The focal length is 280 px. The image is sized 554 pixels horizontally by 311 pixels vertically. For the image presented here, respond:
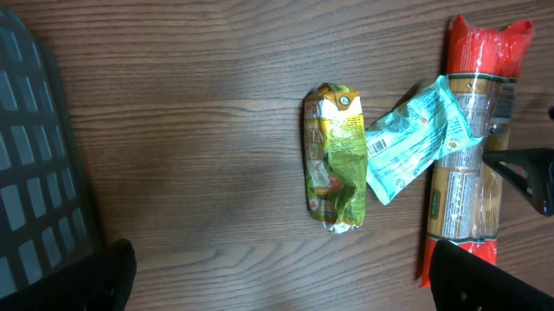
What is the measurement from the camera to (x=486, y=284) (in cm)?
6.9

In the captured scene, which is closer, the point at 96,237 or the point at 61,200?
the point at 61,200

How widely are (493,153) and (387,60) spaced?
0.480 ft

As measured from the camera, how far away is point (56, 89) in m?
0.257

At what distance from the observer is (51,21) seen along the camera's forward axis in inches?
10.23

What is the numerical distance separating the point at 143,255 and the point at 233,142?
15.6 cm

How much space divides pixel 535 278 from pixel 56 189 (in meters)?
0.552

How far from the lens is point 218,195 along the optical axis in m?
0.301

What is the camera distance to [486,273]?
0.069 meters

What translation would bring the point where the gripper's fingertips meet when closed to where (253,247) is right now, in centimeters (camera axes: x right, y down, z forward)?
(-2.7, 6.8, 21.8)

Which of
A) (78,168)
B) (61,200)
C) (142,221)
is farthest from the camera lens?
(142,221)

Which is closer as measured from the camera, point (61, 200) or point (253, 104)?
point (61, 200)

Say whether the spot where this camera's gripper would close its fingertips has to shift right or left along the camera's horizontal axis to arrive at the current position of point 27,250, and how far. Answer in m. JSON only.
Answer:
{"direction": "left", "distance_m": 0.152}

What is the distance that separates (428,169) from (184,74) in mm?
291

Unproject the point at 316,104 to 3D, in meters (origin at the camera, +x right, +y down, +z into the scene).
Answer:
(0.035, -0.048, 0.260)

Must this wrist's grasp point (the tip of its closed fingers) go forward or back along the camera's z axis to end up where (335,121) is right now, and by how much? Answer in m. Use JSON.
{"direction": "forward", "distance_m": 0.159}

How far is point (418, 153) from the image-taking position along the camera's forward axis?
0.299 meters

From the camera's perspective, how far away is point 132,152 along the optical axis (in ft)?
0.932

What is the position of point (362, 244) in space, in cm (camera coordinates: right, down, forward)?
(9.9, 10.5, 33.1)

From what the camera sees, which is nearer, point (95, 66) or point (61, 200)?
point (61, 200)

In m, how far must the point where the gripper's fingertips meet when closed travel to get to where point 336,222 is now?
0.185

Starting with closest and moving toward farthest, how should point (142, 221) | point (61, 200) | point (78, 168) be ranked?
point (61, 200) < point (78, 168) < point (142, 221)

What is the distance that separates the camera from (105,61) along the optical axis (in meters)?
0.270

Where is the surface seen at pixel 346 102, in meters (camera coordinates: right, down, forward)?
(0.062, -0.049, 0.254)

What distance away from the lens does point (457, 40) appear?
11.46 inches

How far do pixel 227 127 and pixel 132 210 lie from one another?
0.131 meters

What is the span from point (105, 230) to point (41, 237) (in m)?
0.109
